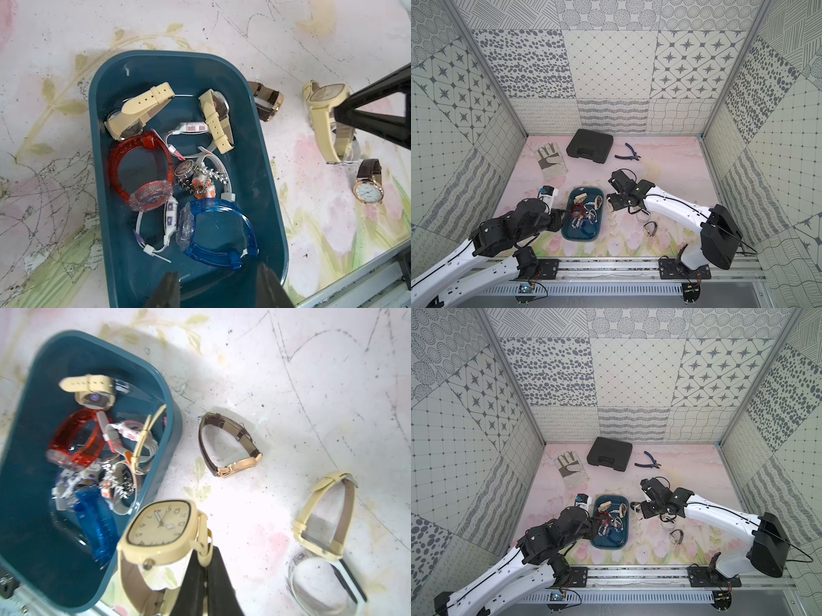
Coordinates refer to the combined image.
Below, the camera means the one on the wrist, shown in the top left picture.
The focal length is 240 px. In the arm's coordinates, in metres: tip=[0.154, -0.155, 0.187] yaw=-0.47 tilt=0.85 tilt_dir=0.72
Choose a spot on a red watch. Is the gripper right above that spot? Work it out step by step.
Red watch: at (149, 197)
Where the gripper would land: (157, 252)
Offset right in the image ≈ -0.014 m
Offset up in the image ≈ 0.047 m
Image right, in the arm's axes = (cos(yaw), sin(yaw)) = (cos(-0.47), sin(-0.47)) = (0.892, -0.453)
Image up, in the arm's axes = (-sin(yaw), cos(yaw)) = (0.453, 0.892)
Move = offset right · image right + offset up · image up = -0.014 · (0.892, -0.453) + 0.047 · (0.453, 0.892) = (0.009, 0.048) m
New position = tip + move = (0.154, -0.155) + (0.009, 0.048) = (0.163, -0.107) m
Length of the move = √(0.009² + 0.048²) = 0.049 m
Lined up (within 0.02 m)? 0.049 ≥ 0.02, so no
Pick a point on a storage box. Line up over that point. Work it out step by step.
Storage box: at (267, 178)
Where the gripper would land: (157, 252)
Offset right in the image ≈ 0.103 m
Offset up in the image ≈ 0.068 m
Image right, in the arm's axes = (cos(yaw), sin(yaw)) = (cos(-0.47), sin(-0.47)) = (0.892, -0.453)
Image up, in the arm's axes = (-sin(yaw), cos(yaw)) = (0.453, 0.892)
Move = offset right · image right + offset up · image up = 0.103 · (0.892, -0.453) + 0.068 · (0.453, 0.892) = (0.123, 0.014) m
New position = tip + move = (0.154, -0.155) + (0.123, 0.014) = (0.277, -0.141) m
Length of the move = √(0.123² + 0.014²) = 0.124 m
Lined up before the move (within 0.02 m)? 0.124 ≥ 0.02, so no
